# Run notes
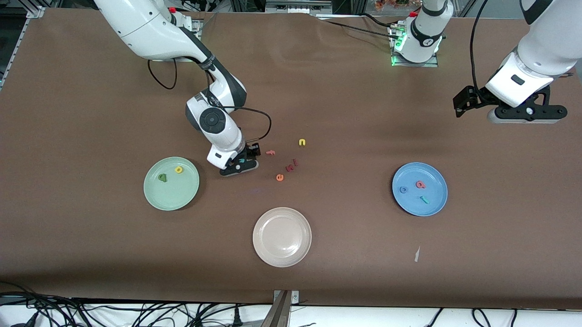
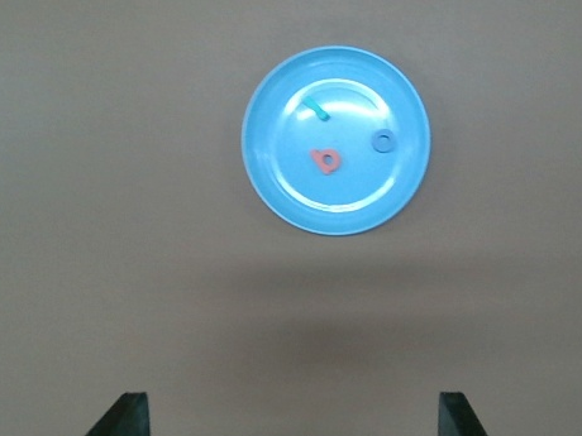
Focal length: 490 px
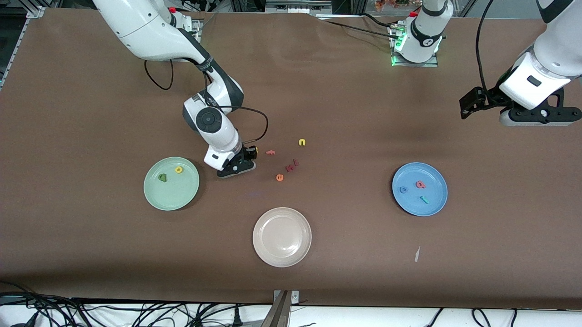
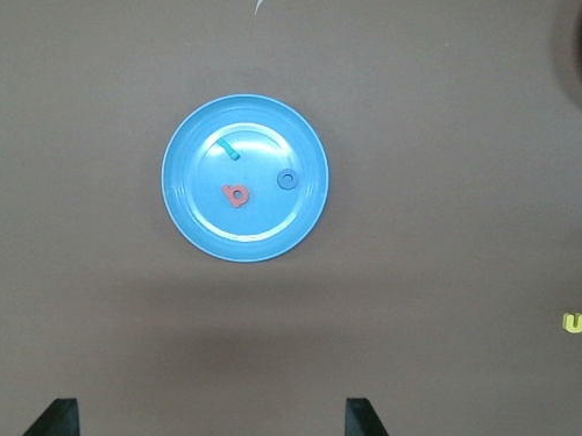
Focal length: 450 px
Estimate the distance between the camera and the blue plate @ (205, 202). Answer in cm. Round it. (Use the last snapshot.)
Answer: Depth: 55 centimeters.
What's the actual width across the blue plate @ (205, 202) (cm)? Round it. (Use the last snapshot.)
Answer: Best guess: 20 centimeters.
